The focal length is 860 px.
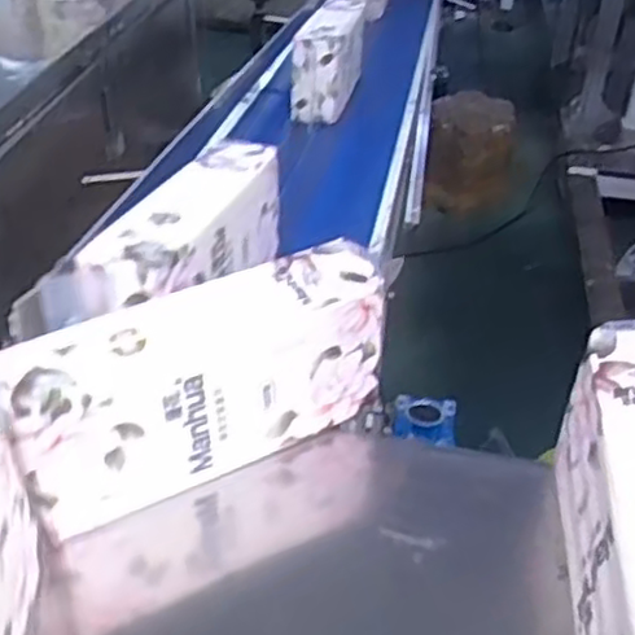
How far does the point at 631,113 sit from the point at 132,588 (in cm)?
217.0

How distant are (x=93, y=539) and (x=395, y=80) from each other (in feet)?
4.036

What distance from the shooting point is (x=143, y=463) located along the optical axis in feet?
2.461

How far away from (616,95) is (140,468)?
86.68 inches

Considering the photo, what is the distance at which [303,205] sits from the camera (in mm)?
1231

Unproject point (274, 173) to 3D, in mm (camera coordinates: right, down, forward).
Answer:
(-52, -173, 1028)

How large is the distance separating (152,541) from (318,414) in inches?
7.59

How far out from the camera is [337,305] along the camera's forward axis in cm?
76.3

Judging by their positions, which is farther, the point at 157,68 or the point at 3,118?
the point at 157,68

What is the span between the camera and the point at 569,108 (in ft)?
8.606

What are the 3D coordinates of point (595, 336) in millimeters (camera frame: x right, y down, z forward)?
(239, 16, 738)

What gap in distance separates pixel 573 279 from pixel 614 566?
1.584 meters

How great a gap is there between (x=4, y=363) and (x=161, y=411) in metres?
0.131

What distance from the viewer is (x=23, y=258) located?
1.428m

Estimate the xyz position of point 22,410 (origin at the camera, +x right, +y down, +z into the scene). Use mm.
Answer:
(-225, 71, 668)

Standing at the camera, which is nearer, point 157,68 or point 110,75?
point 110,75

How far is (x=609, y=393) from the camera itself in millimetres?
690

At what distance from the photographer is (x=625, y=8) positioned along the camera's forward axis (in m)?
2.466

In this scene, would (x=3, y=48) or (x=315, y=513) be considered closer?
(x=315, y=513)

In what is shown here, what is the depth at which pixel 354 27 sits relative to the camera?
1597 millimetres

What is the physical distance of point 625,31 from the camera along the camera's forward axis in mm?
2490

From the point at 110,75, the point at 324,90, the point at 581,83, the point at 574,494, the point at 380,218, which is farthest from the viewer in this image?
the point at 581,83

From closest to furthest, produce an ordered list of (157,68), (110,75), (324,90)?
(324,90) → (110,75) → (157,68)
